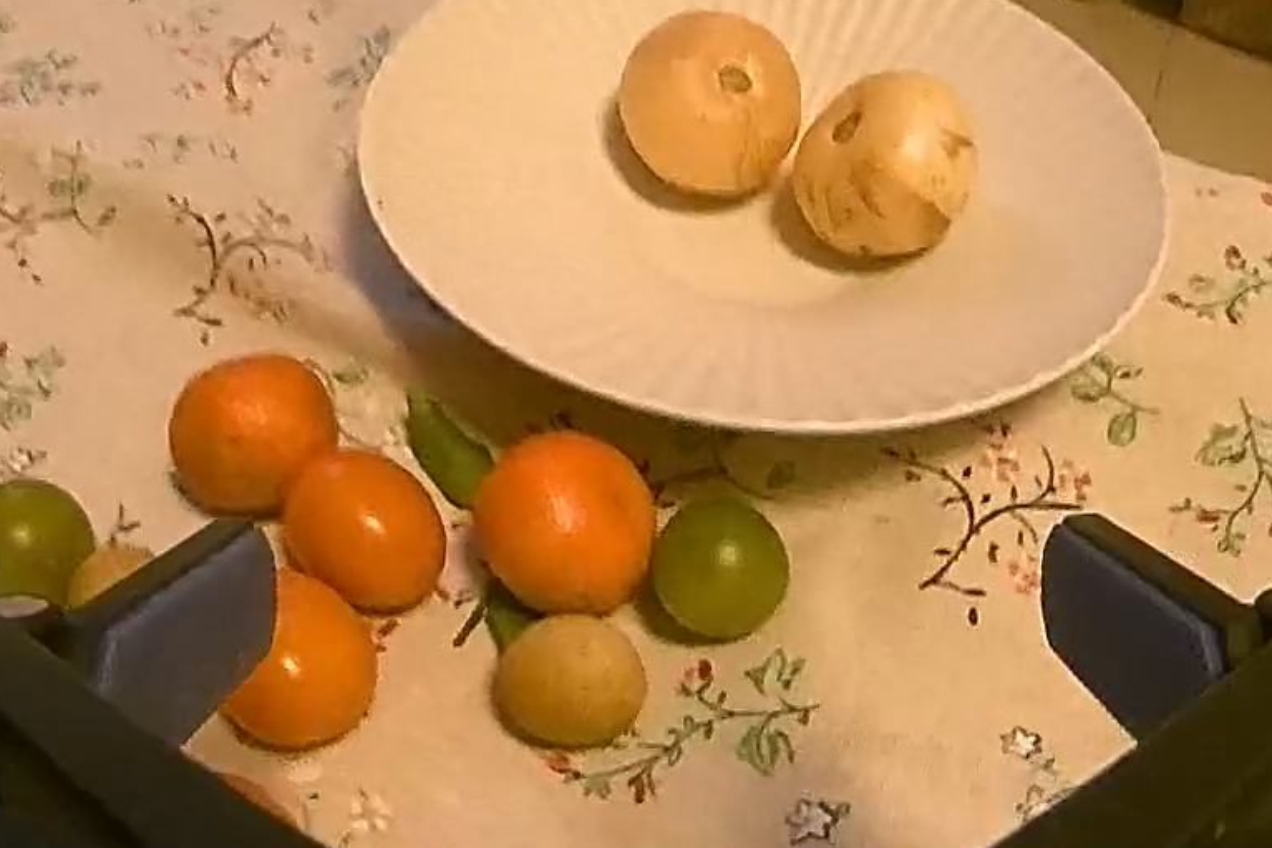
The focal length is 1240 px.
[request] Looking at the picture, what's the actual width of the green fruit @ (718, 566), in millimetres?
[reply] Around 27 mm
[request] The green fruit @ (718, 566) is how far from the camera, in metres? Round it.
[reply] Around 0.24 m
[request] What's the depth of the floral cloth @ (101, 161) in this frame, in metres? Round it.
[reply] Around 0.33 m
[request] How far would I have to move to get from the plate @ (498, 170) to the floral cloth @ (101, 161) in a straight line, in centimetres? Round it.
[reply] Around 12 cm
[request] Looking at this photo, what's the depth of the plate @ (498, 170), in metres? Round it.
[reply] Around 0.33 m
